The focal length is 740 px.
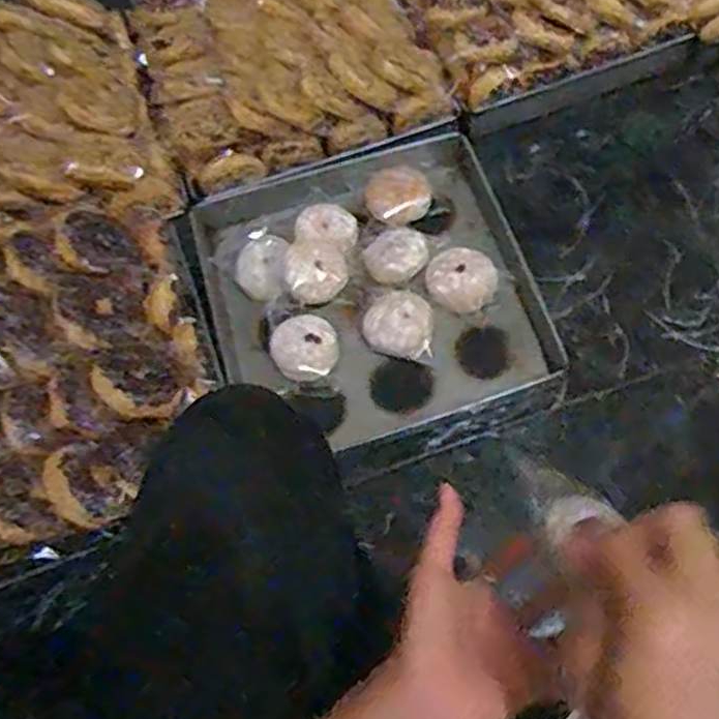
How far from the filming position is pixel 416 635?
39.8 centimetres

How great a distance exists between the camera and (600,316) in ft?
3.25

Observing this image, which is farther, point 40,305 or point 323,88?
point 323,88

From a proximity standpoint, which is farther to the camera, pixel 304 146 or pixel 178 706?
pixel 304 146

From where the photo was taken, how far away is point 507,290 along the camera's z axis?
3.261ft

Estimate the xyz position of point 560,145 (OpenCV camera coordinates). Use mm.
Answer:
(311, -331, 1107)

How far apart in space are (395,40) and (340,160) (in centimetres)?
18.4

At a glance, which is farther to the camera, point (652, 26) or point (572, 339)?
point (652, 26)

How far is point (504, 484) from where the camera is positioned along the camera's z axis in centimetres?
93.5

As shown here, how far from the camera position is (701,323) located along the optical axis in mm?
973

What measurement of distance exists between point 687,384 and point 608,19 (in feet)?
1.83

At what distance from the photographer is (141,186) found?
1056 mm

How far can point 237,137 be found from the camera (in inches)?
41.03

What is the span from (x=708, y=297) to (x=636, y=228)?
5.74 inches

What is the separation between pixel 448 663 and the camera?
1.300ft

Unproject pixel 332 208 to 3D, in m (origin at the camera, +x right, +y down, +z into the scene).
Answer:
(-0.035, -0.220, 1.090)

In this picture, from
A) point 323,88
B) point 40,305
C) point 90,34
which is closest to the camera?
point 40,305

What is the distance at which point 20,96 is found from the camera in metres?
1.08

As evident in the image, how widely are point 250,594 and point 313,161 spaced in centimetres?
59.8

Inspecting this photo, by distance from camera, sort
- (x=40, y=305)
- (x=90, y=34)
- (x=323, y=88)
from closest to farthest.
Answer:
(x=40, y=305), (x=323, y=88), (x=90, y=34)

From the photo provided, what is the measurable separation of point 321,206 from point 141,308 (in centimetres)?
29.8

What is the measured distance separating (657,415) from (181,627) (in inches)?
25.71

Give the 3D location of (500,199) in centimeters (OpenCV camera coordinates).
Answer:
(21.5, -24.3, 110.1)
